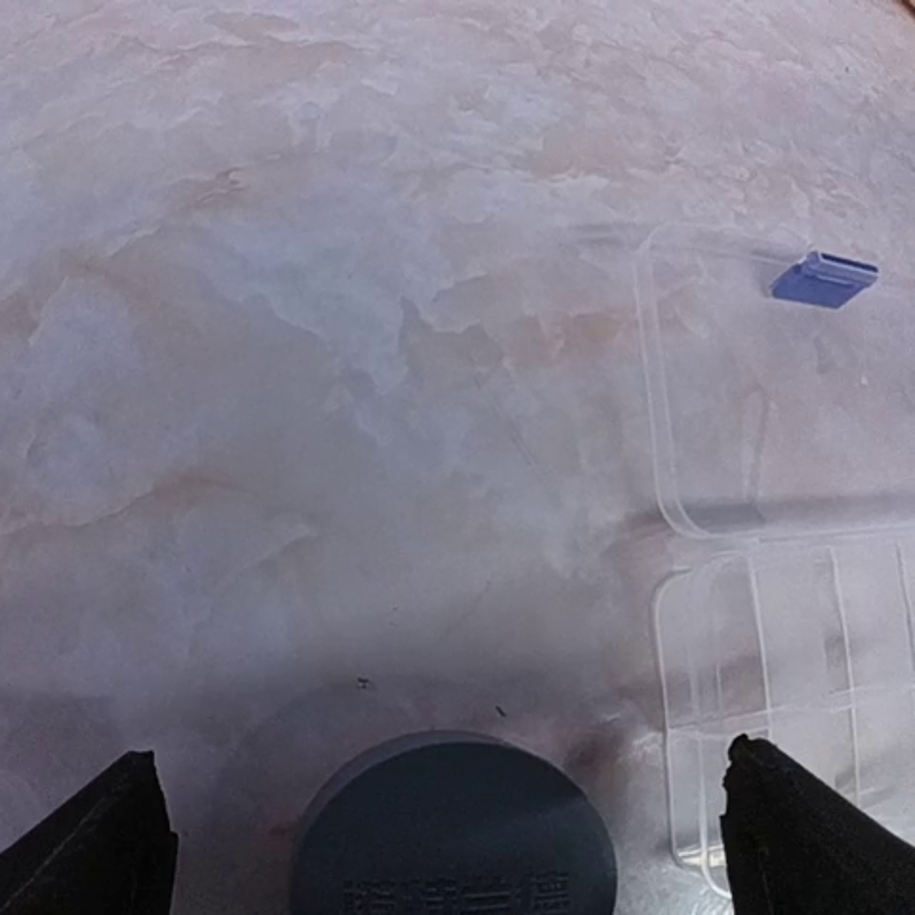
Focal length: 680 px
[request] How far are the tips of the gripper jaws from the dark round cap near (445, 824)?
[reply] 0.7 cm
